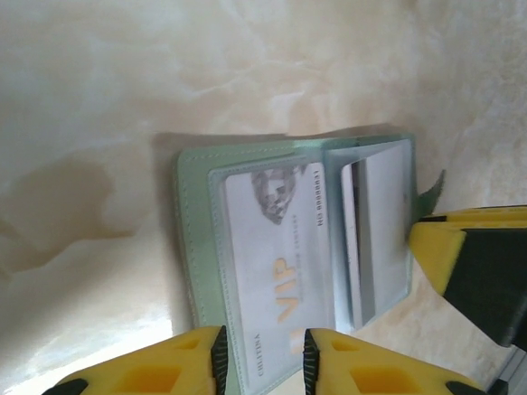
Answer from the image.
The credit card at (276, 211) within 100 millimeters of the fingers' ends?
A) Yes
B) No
A
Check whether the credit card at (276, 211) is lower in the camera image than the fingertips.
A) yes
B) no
B
